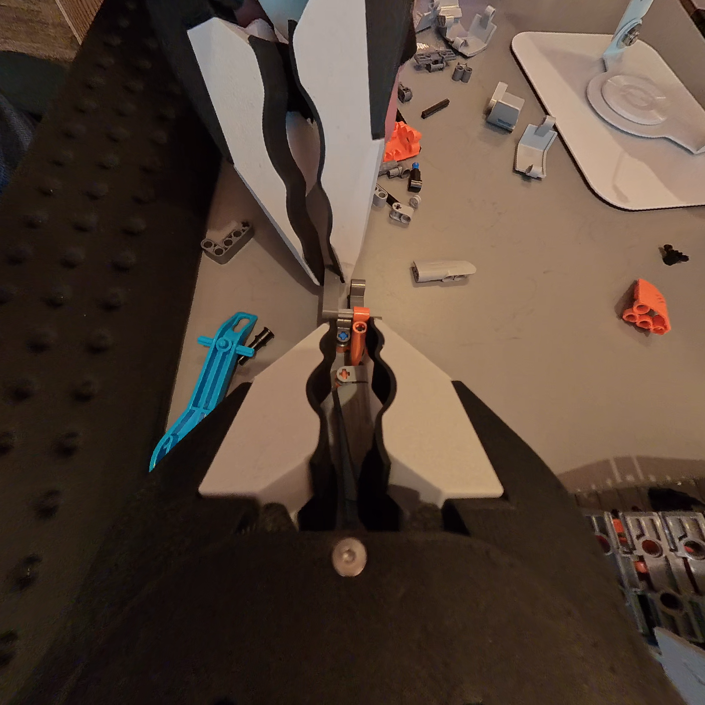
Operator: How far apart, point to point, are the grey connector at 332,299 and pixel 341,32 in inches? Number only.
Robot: 4
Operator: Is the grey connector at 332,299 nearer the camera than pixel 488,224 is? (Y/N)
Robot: Y
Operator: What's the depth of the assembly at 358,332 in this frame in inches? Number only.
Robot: 6
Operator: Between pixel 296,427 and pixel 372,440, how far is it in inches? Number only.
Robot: 3
